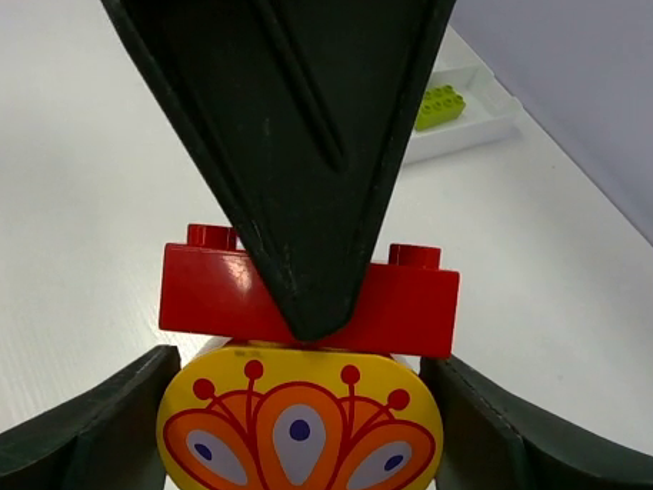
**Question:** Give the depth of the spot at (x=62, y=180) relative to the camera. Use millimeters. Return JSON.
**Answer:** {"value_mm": 420}

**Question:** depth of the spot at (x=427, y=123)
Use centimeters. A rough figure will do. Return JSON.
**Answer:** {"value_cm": 57}

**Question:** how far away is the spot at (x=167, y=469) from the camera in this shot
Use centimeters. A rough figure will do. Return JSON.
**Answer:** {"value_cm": 12}

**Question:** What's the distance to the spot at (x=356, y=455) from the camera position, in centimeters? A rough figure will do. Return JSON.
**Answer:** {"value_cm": 12}

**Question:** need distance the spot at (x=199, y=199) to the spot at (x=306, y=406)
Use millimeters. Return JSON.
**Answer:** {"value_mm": 352}

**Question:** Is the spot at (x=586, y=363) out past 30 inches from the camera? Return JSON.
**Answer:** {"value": false}

